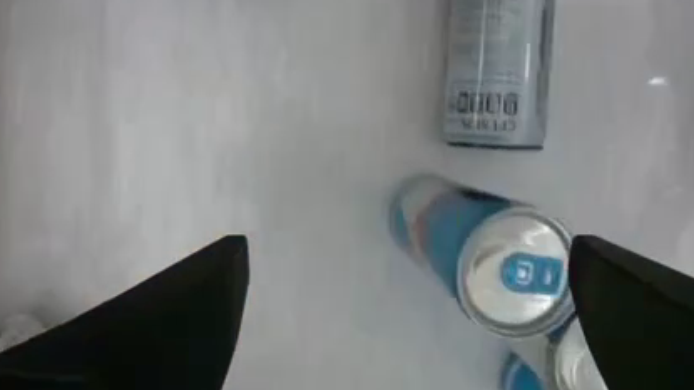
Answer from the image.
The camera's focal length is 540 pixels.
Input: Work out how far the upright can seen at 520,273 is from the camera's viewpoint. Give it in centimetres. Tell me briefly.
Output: Along the camera's viewing axis, the upright can seen at 520,273 is 20.9 centimetres out.
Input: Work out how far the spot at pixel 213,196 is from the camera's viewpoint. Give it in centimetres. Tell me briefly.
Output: Along the camera's viewing axis, the spot at pixel 213,196 is 32.2 centimetres out.
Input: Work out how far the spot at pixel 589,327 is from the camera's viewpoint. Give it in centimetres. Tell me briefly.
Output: Along the camera's viewing axis, the spot at pixel 589,327 is 9.8 centimetres out.
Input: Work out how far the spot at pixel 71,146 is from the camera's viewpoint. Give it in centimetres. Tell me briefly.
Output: Along the camera's viewing axis, the spot at pixel 71,146 is 30.8 centimetres out.
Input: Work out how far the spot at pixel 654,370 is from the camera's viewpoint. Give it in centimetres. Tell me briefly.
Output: Along the camera's viewing axis, the spot at pixel 654,370 is 8.1 centimetres out.
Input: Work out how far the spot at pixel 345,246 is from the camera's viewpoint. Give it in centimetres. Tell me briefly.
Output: Along the camera's viewing axis, the spot at pixel 345,246 is 33.6 centimetres out.
